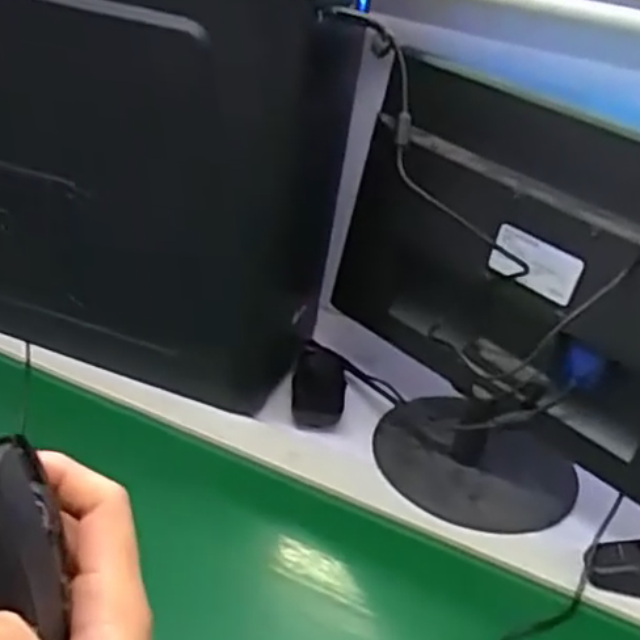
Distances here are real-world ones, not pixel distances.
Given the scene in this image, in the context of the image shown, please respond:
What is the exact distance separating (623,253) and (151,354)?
0.469 m

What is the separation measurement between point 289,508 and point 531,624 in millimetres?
224

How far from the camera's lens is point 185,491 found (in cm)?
74.8

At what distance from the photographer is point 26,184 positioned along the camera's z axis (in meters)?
0.830

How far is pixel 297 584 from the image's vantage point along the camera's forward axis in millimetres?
682

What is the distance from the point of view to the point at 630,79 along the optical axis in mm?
797

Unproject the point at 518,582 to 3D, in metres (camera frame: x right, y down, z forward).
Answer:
(0.164, 0.217, 0.698)

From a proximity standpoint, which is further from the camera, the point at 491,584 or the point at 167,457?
the point at 167,457

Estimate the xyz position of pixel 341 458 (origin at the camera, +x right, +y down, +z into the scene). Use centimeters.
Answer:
(2.0, 13.2, 80.4)

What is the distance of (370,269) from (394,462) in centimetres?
18.5

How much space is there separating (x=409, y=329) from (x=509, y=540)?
220 millimetres

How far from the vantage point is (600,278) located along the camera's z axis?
2.231ft

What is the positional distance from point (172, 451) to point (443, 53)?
0.481 metres

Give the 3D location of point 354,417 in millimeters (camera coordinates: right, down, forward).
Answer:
(35, 99, 852)

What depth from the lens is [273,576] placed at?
68.3cm

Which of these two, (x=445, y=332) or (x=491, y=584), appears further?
(x=445, y=332)

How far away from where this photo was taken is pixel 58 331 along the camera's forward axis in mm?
881

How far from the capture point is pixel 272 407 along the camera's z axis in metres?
0.847

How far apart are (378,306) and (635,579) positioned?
1.094ft

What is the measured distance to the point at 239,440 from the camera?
0.812 m
